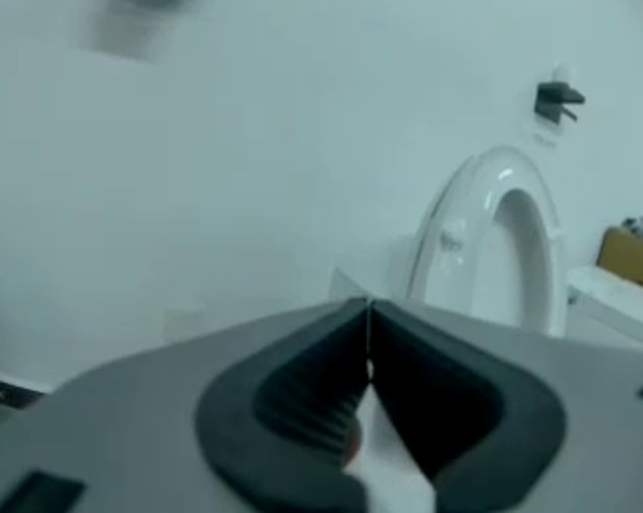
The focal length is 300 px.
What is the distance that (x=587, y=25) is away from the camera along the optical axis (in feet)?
2.12

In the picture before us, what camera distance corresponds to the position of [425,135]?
62.3cm

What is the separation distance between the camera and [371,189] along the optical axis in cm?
63.5

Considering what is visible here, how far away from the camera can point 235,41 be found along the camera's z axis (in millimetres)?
440

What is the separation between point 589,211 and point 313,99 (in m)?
1.28

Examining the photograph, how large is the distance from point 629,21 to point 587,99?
2.400 ft

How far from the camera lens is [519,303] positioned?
1.512ft

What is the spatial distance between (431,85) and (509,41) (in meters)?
0.33

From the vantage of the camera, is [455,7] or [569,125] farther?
[569,125]

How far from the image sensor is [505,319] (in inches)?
18.36

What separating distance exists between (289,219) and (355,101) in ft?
0.91

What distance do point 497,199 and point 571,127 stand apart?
87.7cm

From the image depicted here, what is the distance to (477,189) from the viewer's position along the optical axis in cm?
34.1

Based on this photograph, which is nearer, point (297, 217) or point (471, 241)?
point (471, 241)

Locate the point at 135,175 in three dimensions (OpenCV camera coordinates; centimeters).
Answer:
(-33.7, -12.6, 49.6)

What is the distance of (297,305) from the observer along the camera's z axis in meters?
0.69

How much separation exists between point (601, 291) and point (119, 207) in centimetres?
129.2

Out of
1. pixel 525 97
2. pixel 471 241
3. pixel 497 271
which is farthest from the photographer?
pixel 525 97

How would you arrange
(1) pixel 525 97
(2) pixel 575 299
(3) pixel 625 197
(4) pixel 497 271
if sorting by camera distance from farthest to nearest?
1. (3) pixel 625 197
2. (2) pixel 575 299
3. (1) pixel 525 97
4. (4) pixel 497 271

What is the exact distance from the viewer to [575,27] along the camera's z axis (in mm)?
634

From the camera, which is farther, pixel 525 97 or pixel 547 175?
pixel 547 175

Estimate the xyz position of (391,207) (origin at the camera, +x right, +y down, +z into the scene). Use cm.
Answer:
(15.9, -10.8, 66.9)

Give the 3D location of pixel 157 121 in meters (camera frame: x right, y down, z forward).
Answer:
(-0.296, -0.218, 0.467)
